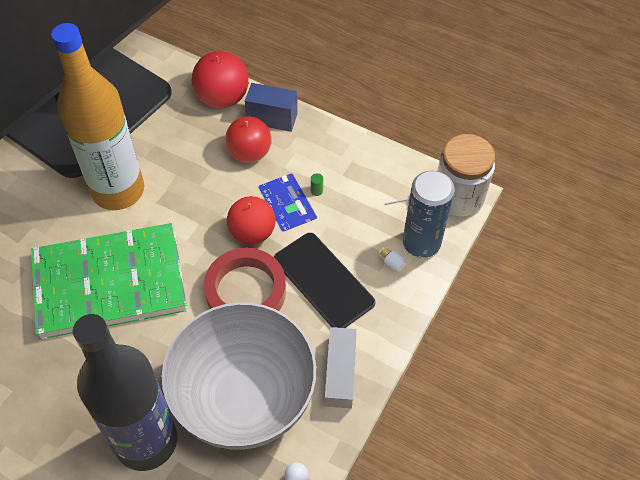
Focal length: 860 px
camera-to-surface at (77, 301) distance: 110 cm
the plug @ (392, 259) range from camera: 113 cm
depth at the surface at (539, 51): 236 cm
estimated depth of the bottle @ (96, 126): 104 cm
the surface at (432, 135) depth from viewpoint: 220 cm
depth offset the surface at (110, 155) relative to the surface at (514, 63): -124 cm
